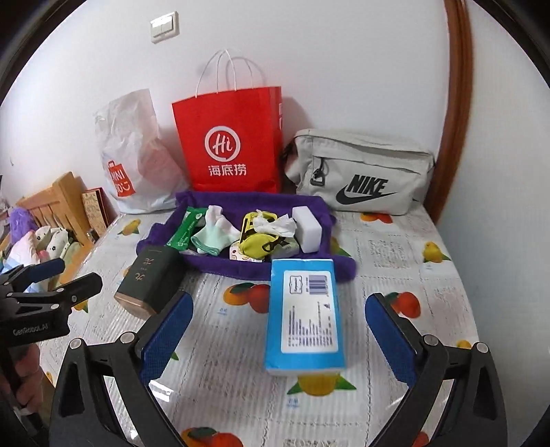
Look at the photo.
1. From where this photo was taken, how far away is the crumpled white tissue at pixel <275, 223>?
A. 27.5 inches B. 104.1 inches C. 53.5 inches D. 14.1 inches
D. 14.1 inches
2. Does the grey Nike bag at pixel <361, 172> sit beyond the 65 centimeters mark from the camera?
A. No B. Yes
A. No
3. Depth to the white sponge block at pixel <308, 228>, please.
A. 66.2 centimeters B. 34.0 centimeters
B. 34.0 centimeters
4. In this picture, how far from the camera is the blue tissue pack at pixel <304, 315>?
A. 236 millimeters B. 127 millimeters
A. 236 millimeters
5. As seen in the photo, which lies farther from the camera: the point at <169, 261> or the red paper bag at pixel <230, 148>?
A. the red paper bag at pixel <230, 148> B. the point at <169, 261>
A. the red paper bag at pixel <230, 148>
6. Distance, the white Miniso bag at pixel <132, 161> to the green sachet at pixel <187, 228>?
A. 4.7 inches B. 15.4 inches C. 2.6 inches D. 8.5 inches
D. 8.5 inches
